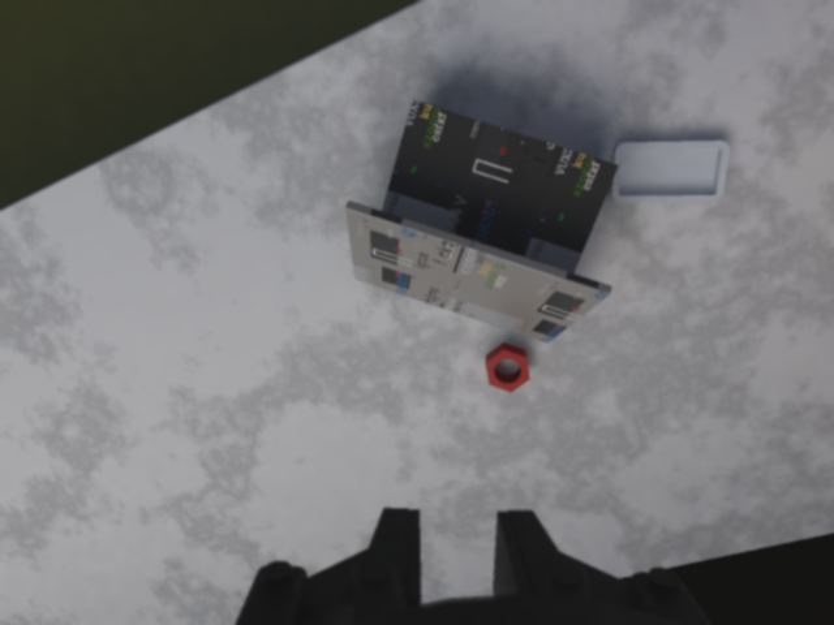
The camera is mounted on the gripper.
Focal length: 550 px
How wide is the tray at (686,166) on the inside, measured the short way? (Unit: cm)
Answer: 3.1
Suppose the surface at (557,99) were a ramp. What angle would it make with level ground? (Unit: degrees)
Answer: 0
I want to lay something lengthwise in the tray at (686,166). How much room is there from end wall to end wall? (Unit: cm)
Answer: 6.4
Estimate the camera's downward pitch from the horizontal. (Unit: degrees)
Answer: 70
